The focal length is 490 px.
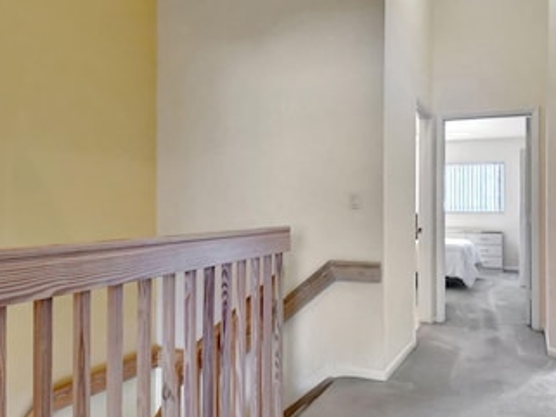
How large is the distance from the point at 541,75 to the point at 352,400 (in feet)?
10.5

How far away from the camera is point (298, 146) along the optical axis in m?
3.17

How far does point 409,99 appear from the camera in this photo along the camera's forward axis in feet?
11.8

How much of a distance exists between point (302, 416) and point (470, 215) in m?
6.83

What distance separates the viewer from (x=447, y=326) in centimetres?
424

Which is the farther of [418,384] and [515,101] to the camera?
[515,101]

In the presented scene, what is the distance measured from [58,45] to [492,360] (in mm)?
3368

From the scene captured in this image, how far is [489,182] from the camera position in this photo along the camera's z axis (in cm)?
833

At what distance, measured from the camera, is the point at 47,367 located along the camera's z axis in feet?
3.94

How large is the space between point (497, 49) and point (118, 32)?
3.11 metres

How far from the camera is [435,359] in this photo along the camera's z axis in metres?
3.32

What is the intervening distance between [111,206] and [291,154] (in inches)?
47.2

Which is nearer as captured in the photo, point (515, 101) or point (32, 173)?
point (32, 173)

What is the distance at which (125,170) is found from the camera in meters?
3.38

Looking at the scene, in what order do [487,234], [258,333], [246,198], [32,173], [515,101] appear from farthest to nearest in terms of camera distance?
[487,234]
[515,101]
[246,198]
[32,173]
[258,333]

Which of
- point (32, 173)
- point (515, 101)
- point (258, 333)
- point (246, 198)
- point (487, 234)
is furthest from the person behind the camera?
point (487, 234)

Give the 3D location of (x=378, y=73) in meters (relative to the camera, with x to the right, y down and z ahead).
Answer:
(0.62, -0.81, 2.95)

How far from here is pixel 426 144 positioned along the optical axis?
439cm

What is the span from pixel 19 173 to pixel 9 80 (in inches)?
18.5

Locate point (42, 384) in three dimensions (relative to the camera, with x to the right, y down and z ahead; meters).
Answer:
(-0.54, 0.41, 1.19)

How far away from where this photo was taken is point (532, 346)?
3.53 meters

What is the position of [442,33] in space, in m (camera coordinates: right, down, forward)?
(1.54, -1.62, 4.49)

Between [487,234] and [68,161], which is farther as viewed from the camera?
[487,234]
